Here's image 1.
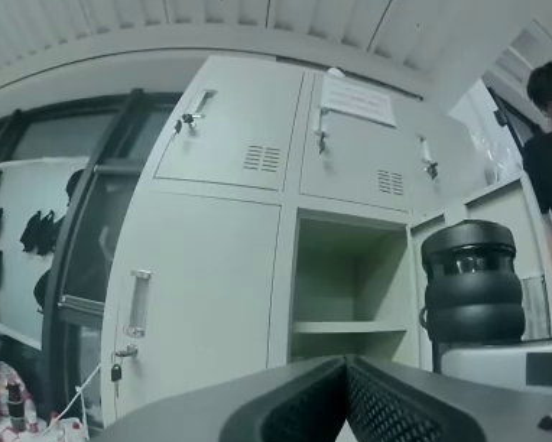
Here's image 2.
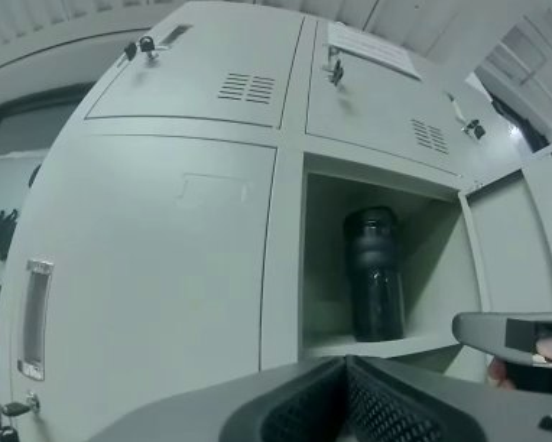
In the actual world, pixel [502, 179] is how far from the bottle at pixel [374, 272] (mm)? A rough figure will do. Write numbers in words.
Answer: Two hundred twenty-eight millimetres
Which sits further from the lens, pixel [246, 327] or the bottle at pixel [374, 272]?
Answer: The bottle at pixel [374, 272]
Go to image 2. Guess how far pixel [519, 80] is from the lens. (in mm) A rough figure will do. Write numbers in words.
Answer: Two thousand one hundred twenty-eight millimetres
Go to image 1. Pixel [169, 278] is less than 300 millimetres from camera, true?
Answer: No
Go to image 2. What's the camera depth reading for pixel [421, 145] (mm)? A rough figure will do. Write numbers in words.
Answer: Two hundred eighty-eight millimetres
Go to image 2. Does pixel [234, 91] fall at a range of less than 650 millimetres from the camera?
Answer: Yes
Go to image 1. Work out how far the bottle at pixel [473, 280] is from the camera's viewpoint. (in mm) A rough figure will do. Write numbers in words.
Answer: One hundred seven millimetres
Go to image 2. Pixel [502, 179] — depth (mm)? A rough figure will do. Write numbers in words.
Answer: One hundred ninety-five millimetres
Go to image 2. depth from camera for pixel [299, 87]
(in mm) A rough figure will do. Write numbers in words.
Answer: Three hundred five millimetres
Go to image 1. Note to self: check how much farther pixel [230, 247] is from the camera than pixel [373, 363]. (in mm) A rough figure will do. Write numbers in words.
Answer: Three hundred fifteen millimetres
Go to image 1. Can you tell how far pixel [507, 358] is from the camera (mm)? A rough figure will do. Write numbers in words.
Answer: Fifty-nine millimetres
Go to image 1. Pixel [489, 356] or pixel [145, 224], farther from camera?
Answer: Pixel [145, 224]
